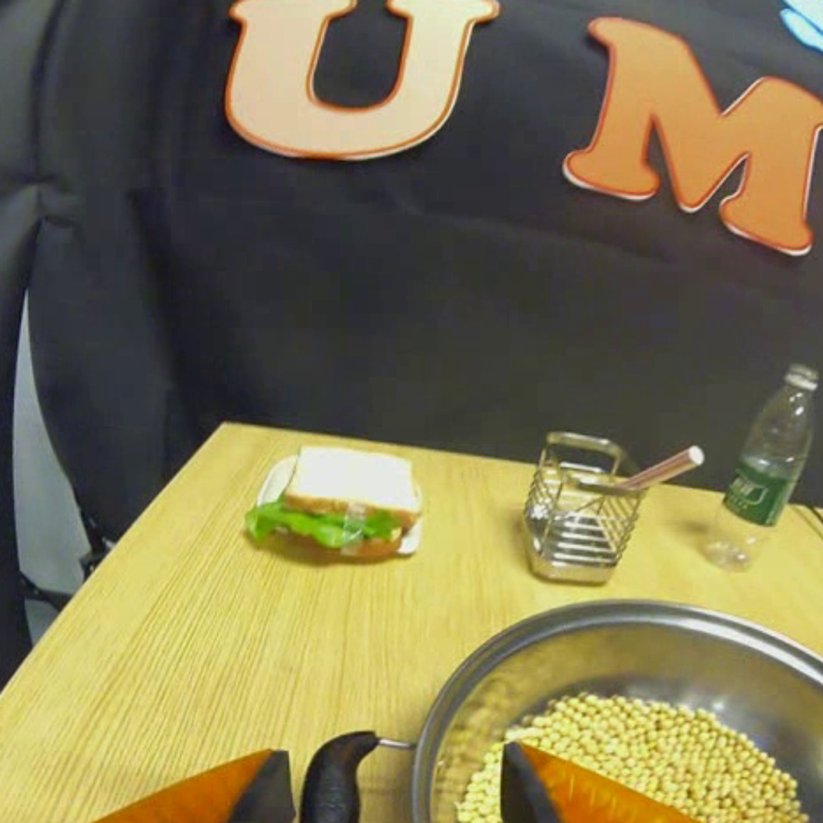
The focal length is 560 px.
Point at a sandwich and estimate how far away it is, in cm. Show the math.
Position in the image: (346, 506)
Endpoints: (284, 489), (419, 514)
Apparent size = √((419 - 284)² + (514 - 489)²) = 137 px
Actual size ≈ 10.7 cm
Depth = focal length · actual size / apparent size = 560 · 10.7 / 137 = 43.7 cm
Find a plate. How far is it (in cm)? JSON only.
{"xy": [407, 547], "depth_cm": 45.5}
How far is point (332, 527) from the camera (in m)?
0.419
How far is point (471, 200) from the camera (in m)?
0.596
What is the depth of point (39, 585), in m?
0.994
